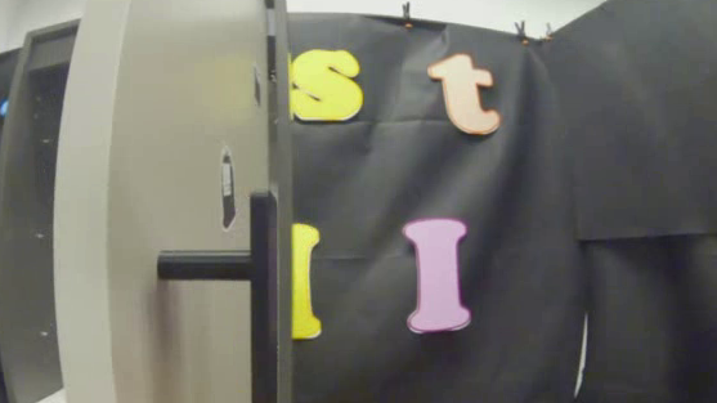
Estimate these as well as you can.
How far does point <359, 155> lie from the point of view of this shot?
A: 565.8 centimetres B: 324.5 centimetres C: 186.1 centimetres D: 106.8 centimetres
Answer:
D: 106.8 centimetres
distance from camera to point <0, 115>?
A: 88.7 centimetres B: 26.9 centimetres C: 48.8 centimetres D: 161.3 centimetres
Answer:
A: 88.7 centimetres
How far from the camera would you say point <400, 103> is?
A: 200.7 centimetres B: 110.9 centimetres C: 363.2 centimetres
Answer:
B: 110.9 centimetres
how far away is point <402, 130> from the camera in this shot
A: 108.5 centimetres B: 26.8 centimetres C: 13.3 centimetres D: 54.0 centimetres
Answer:
A: 108.5 centimetres
Can you measure point <358, 300> to point <443, 209>?
A: 33.7 centimetres B: 56.4 centimetres C: 94.2 centimetres
Answer:
A: 33.7 centimetres
How far does the camera sit from point <358, 300>?
A: 97.6 centimetres B: 245.0 centimetres C: 154.7 centimetres D: 388.1 centimetres
Answer:
A: 97.6 centimetres
